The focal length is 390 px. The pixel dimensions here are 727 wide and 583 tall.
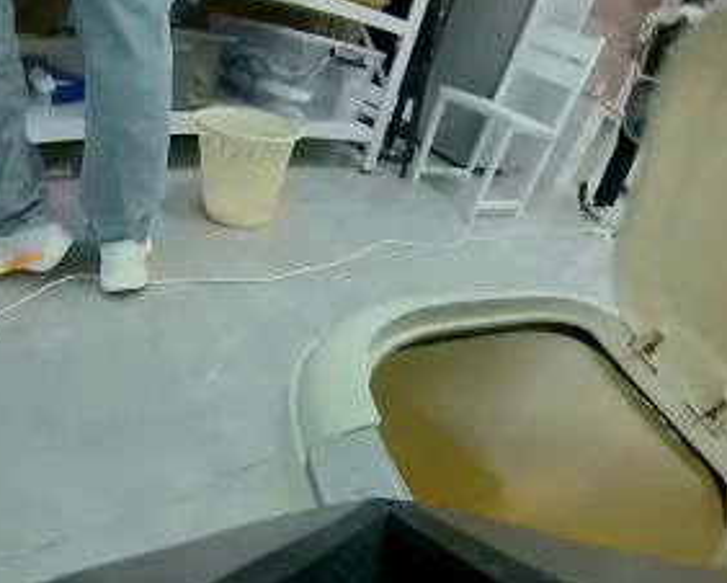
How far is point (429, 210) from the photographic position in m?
1.517

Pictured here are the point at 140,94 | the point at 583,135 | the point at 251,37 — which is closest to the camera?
the point at 140,94

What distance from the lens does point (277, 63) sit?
1.233 meters

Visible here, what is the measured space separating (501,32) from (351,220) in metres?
1.493

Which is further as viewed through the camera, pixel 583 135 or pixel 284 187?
pixel 583 135

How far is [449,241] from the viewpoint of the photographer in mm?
1339

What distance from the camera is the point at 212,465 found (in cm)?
51.3

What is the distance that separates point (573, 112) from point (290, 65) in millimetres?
2489

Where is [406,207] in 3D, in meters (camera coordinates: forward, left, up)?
(1.471, -0.160, 0.321)

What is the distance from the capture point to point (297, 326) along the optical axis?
2.599ft

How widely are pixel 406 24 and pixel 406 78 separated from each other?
0.761 feet

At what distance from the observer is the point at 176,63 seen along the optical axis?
1017mm

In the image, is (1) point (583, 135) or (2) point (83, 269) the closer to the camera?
(2) point (83, 269)

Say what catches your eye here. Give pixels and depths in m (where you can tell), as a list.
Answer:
- white chair (522, 104)
- yellow basket (246, 161): 0.905 m

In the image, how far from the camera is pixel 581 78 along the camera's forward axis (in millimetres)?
1423

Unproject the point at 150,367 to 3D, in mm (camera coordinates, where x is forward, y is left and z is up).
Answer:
(611, 362, -125)

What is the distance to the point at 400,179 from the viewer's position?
172.2 centimetres

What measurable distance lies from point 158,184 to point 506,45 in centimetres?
193.9
